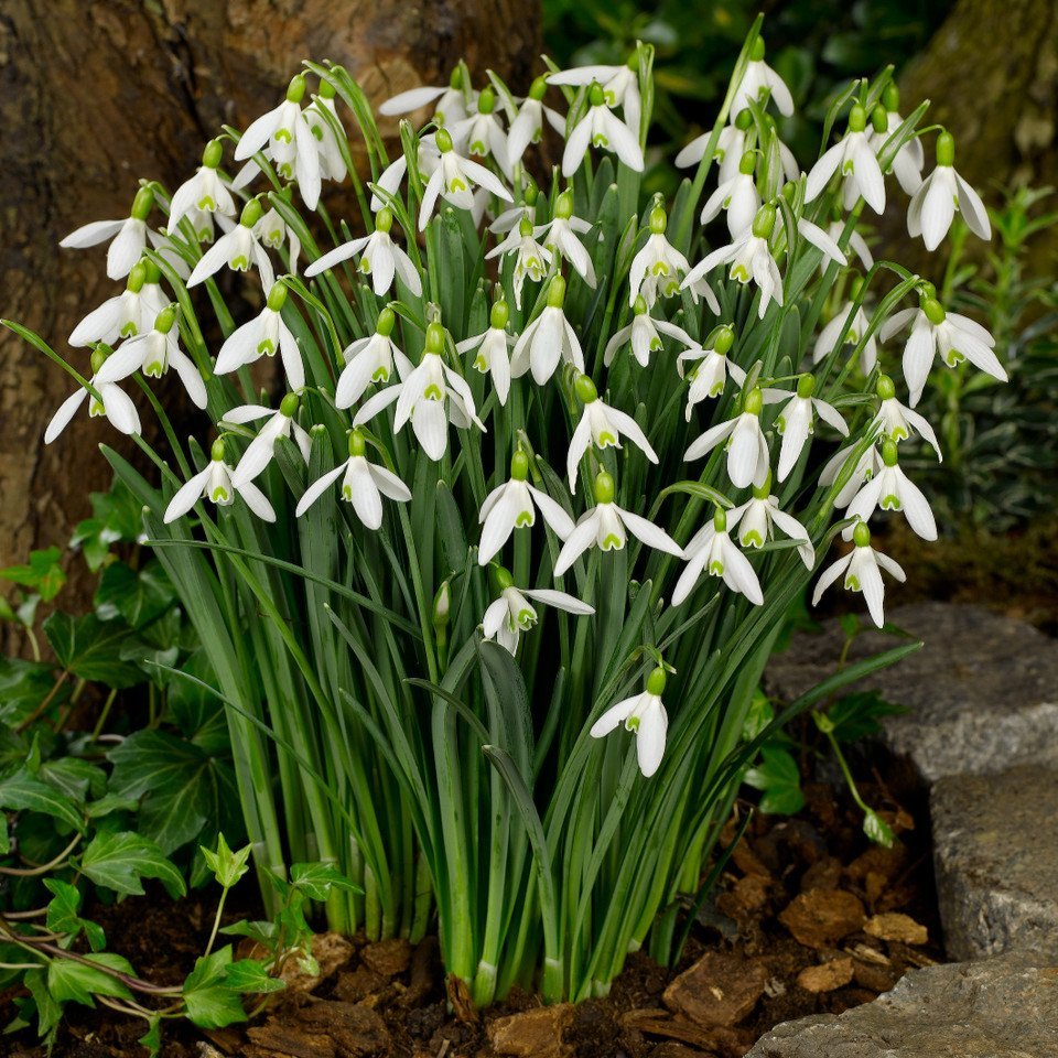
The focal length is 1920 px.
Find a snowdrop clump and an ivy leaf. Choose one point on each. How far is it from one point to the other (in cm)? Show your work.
Snowdrop clump: at (515, 419), depth ~ 43.6 cm
Ivy leaf: at (129, 864), depth ~ 48.4 cm
Gap across the image ~ 14.7 cm
Depth gap = 48.4 - 43.6 = 4.8 cm
Straight-line distance = sqrt(gap across the image**2 + depth gap**2) = sqrt(14.7**2 + 4.8**2) = 15.5 cm
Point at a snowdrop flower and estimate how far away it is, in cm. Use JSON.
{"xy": [427, 398], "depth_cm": 40.6}
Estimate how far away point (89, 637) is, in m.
0.56
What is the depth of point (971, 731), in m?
0.60
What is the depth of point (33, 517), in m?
0.62
